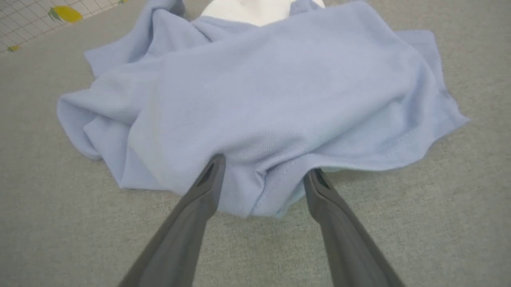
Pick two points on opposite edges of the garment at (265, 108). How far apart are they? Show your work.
Physical size ≈ 34.2 cm
Edge pixels: (56, 108), (458, 108)
Apparent size = 458 - 56 = 402 px
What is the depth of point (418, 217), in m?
0.118
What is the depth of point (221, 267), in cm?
12.9
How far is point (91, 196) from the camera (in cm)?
16.2
